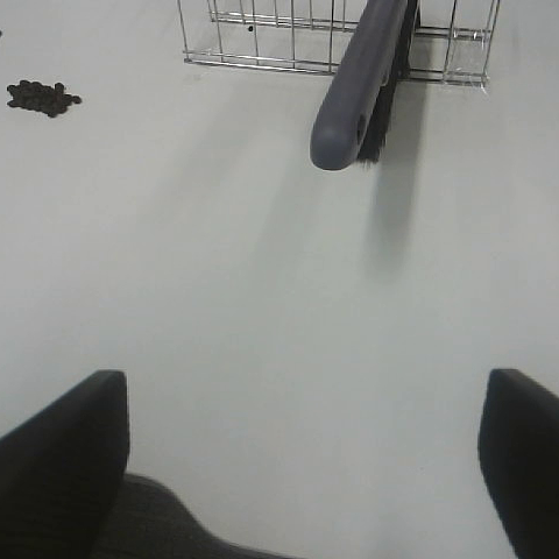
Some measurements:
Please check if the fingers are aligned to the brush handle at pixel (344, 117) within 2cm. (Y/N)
N
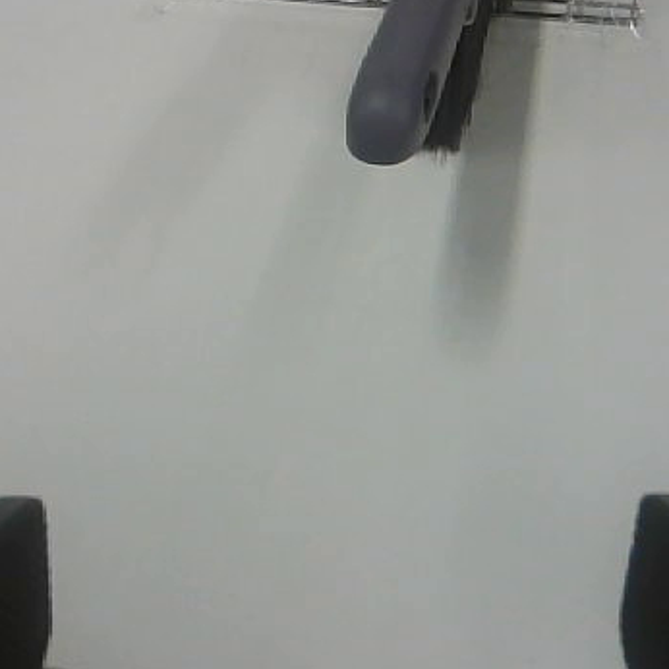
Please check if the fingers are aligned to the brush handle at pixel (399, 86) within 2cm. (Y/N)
N
